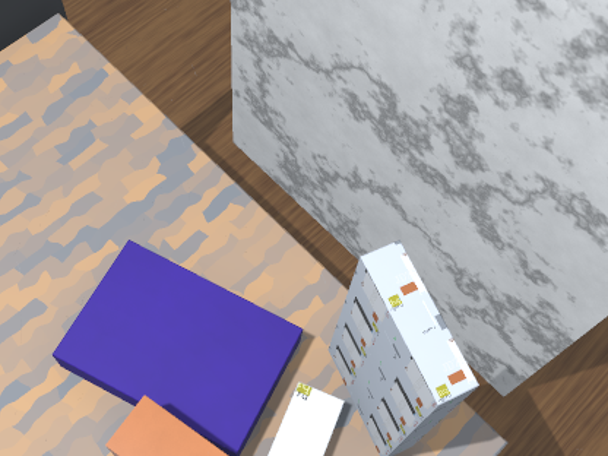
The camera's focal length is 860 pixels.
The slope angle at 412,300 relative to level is 0°.
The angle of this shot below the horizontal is 67°.
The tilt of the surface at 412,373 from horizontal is 89°.
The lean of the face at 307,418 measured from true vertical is 90°.
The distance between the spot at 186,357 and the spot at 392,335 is 248 mm.
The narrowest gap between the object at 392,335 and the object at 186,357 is 29 mm.
